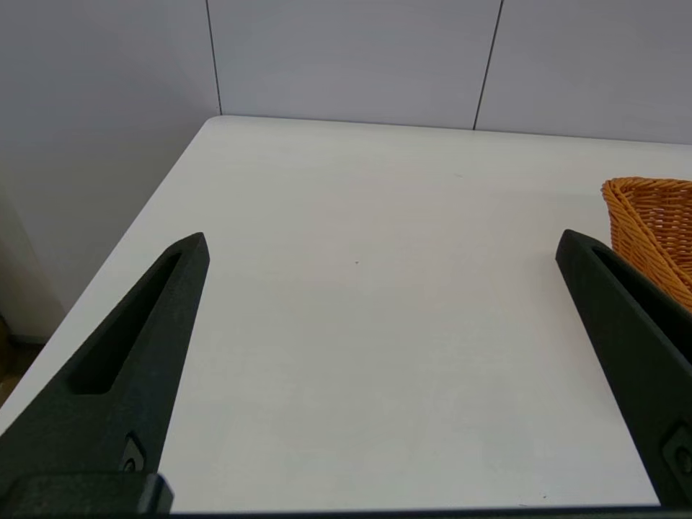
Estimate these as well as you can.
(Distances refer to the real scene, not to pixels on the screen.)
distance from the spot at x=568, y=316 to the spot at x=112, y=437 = 42.2 cm
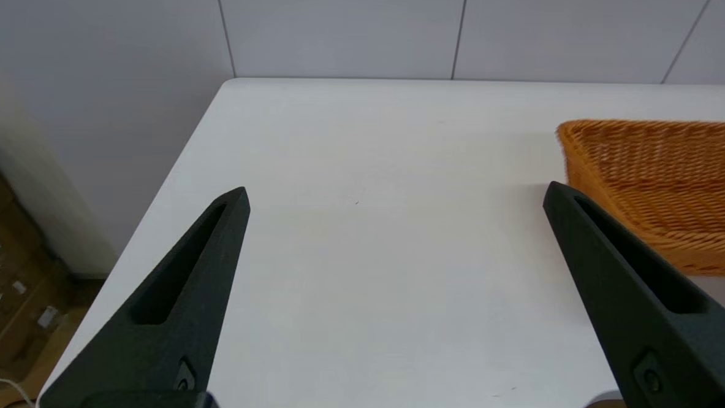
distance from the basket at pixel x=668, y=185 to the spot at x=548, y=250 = 19.3 cm
